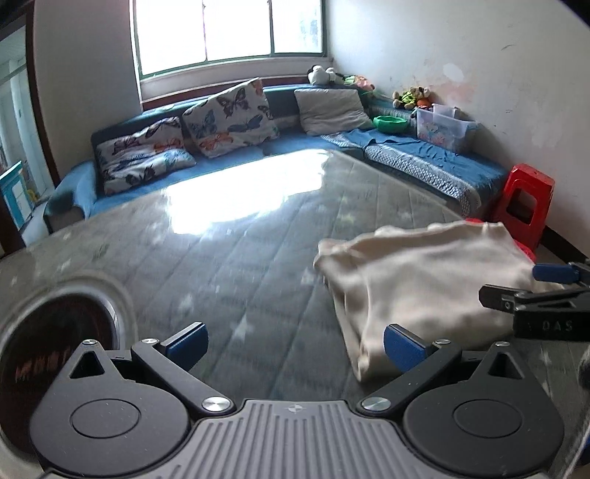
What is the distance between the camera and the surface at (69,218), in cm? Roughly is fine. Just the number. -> 94
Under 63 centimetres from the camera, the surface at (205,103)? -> nope
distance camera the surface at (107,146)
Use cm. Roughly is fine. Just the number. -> 135
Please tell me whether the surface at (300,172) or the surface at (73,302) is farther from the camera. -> surface at (300,172)
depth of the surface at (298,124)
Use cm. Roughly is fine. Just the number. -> 202
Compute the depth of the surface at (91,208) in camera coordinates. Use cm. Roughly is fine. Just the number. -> 114
